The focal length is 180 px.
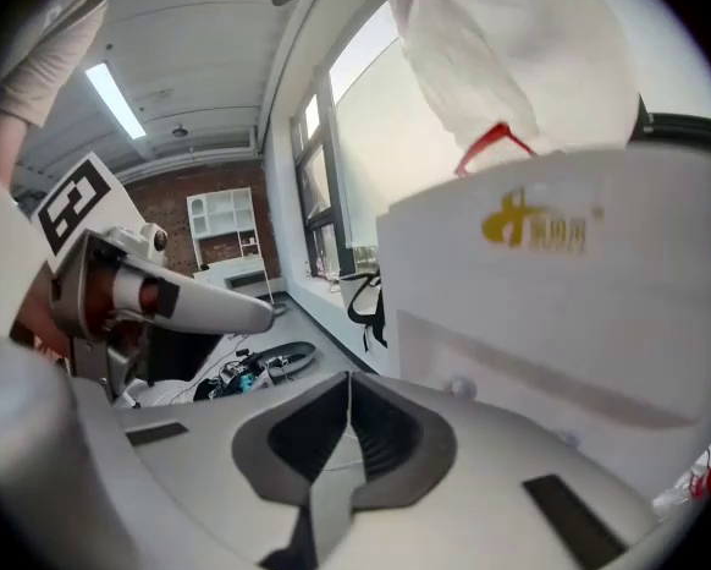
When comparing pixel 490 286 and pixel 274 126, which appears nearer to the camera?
pixel 490 286

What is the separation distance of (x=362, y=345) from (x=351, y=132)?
1.536 metres

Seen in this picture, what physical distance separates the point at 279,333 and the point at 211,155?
289.8 cm

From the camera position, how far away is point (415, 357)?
171 millimetres

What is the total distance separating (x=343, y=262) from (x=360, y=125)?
1.088 meters

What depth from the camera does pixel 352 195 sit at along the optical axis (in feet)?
4.565

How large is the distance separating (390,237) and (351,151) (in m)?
1.473

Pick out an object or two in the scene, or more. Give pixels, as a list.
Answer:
- white table (545,286)

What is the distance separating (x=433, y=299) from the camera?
0.130 meters

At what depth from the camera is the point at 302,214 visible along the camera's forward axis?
7.420 feet

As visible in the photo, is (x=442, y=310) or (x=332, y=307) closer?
(x=442, y=310)

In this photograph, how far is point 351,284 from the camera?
1079 millimetres

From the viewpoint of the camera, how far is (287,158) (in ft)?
6.633

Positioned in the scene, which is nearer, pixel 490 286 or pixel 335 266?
pixel 490 286

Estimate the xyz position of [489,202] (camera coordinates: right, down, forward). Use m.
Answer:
(0.066, -0.041, 0.075)

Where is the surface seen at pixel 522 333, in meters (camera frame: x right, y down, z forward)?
(0.086, 0.025, 0.075)

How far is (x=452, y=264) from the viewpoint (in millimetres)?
106

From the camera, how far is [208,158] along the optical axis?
6.806ft
